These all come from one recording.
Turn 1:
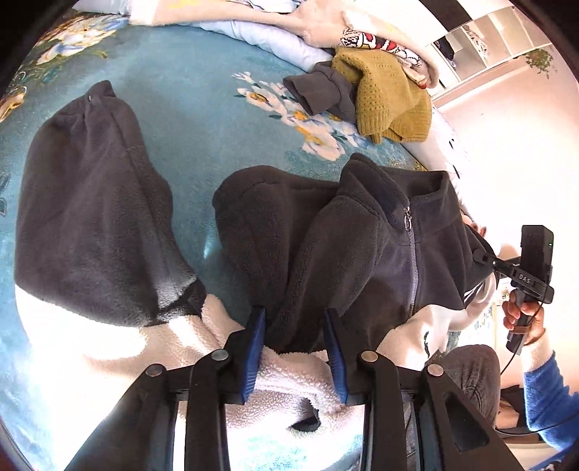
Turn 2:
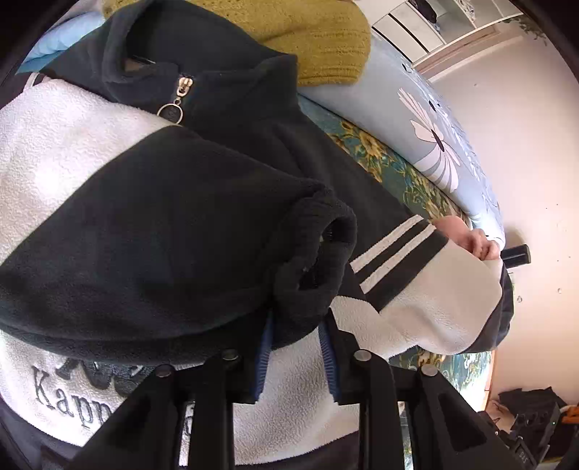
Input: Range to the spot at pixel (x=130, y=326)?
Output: ~79 mm
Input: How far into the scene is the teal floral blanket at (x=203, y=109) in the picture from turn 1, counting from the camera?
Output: ~189 mm
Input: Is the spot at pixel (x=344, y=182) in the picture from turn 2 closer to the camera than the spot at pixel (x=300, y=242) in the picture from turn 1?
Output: nope
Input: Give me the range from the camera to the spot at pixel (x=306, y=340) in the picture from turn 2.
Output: ~136 mm
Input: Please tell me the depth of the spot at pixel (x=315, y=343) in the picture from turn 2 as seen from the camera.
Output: ~137 mm
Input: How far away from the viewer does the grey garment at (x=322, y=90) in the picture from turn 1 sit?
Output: ~261 mm
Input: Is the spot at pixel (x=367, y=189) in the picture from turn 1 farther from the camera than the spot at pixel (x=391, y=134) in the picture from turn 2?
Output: nope
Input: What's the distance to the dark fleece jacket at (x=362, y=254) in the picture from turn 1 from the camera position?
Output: ~155 mm
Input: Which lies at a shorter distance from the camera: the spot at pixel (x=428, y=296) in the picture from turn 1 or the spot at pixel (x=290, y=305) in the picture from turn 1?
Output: the spot at pixel (x=290, y=305) in the picture from turn 1
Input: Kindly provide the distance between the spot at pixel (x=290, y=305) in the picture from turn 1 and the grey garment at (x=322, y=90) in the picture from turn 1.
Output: ~305 mm
